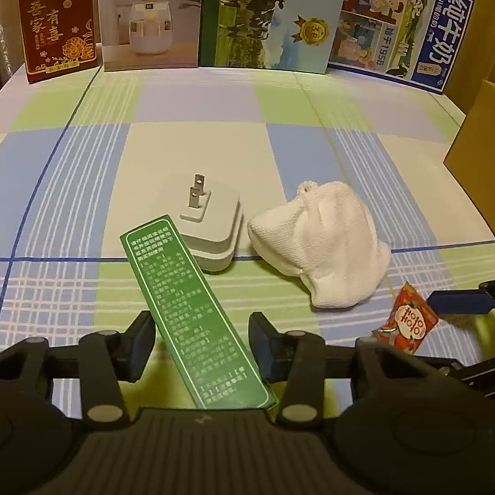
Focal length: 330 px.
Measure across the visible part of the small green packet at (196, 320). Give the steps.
Physical span ≈ 2.7 cm
Edges: (164, 339), (221, 306)
Span in pixels = √((221 − 164)² + (339 − 306)²) = 66 px
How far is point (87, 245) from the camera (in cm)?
23.3
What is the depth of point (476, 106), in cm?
25.7
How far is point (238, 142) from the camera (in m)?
0.32
